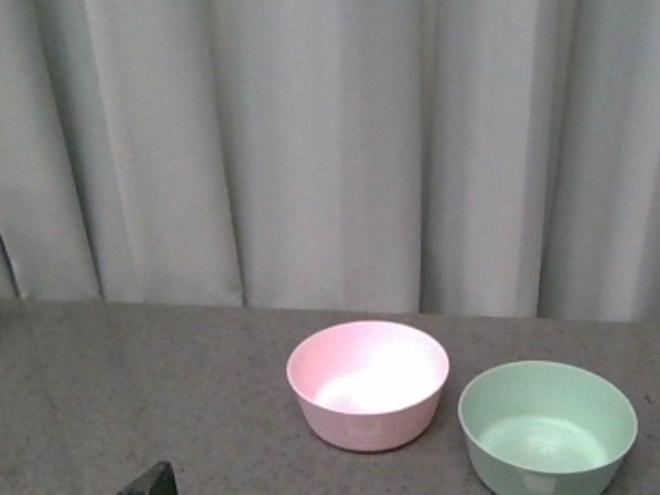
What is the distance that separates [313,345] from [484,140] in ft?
0.75

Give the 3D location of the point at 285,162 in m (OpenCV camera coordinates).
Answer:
(-0.038, -0.074, 0.664)

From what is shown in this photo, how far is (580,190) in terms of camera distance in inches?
26.00

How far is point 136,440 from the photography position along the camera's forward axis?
55.1cm

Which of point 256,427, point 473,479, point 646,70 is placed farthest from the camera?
point 646,70

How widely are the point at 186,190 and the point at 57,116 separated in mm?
125

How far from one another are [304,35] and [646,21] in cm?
27.3

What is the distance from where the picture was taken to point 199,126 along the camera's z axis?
648 mm

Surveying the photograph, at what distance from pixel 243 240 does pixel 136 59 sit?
0.616 feet

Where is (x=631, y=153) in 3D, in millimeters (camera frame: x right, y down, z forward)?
(262, -82, 623)

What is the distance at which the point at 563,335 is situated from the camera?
647mm

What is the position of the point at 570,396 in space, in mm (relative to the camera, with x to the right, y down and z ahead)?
(176, 109, 516)

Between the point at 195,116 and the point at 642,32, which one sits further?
the point at 195,116

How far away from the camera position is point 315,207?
2.199 feet

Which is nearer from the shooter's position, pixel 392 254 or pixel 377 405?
pixel 377 405

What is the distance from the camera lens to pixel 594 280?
0.69 meters

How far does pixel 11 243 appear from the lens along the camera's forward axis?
2.379 feet

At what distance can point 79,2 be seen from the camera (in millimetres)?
632

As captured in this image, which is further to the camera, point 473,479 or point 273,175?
point 273,175

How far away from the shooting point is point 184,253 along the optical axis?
0.71 meters

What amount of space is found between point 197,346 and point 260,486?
196mm

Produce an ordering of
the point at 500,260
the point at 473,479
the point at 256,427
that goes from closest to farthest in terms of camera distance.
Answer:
1. the point at 473,479
2. the point at 256,427
3. the point at 500,260

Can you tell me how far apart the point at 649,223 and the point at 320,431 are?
0.35 m
